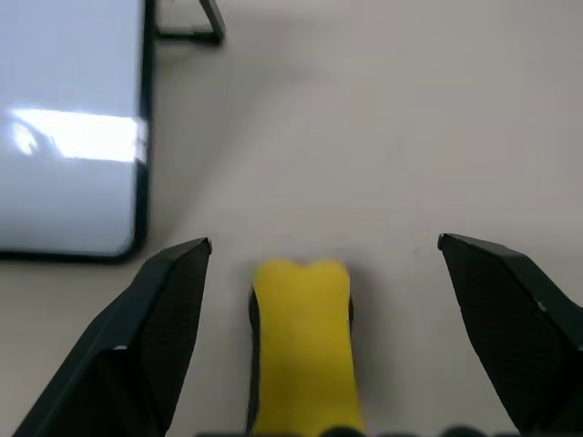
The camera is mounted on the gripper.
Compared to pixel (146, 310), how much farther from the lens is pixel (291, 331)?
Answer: 5.2 centimeters
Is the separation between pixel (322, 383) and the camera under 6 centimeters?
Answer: nope
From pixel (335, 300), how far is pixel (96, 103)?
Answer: 10.1 centimeters
